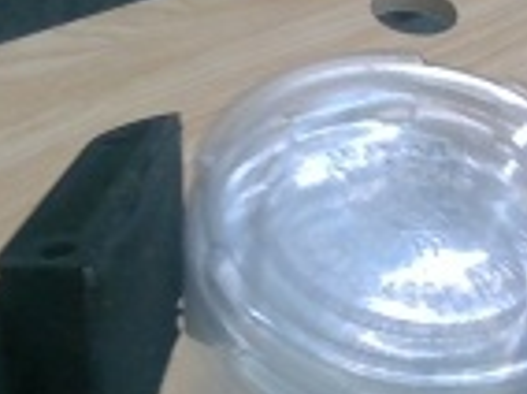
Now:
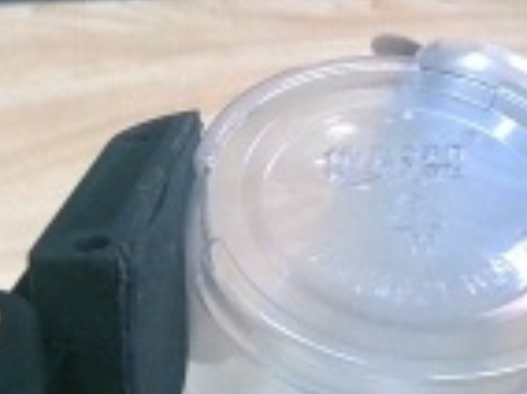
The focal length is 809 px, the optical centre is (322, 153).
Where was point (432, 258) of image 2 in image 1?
moved
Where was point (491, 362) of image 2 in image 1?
moved
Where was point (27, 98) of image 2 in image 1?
out of view
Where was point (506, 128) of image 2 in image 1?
moved
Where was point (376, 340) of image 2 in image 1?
moved
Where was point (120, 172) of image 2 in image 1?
on the gripper
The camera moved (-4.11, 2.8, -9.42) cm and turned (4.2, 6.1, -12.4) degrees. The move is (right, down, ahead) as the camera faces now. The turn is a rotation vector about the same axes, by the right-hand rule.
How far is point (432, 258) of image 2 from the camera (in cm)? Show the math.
Same point in image 1: it moved, so can't triangulate
Depth ≈ 8.8 cm
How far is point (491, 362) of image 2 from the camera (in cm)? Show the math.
Same point in image 1: it moved, so can't triangulate
Depth ≈ 7.8 cm
